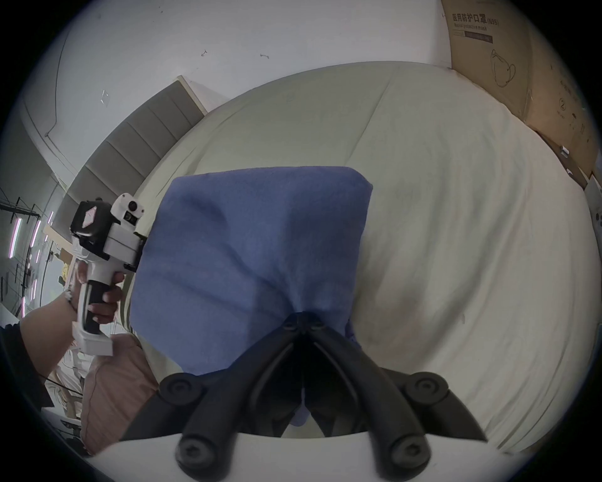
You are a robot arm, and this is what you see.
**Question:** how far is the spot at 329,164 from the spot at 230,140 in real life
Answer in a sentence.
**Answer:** The distance separating the spot at 230,140 and the spot at 329,164 is roughly 27.8cm.

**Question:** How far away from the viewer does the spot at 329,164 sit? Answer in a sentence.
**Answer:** Measured from the camera, the spot at 329,164 is 17.9cm away.

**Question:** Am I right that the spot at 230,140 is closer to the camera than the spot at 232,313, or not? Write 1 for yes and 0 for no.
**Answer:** 0

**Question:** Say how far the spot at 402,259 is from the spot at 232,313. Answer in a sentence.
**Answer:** The segment joining the spot at 402,259 and the spot at 232,313 has a length of 12.7cm.

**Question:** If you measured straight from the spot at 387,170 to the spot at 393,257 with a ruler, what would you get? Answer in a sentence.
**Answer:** Measured in 3D, the distance from the spot at 387,170 to the spot at 393,257 is 9.0cm.

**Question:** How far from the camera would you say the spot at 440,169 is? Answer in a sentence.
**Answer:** The distance from the camera to the spot at 440,169 comes out to 13.0cm.

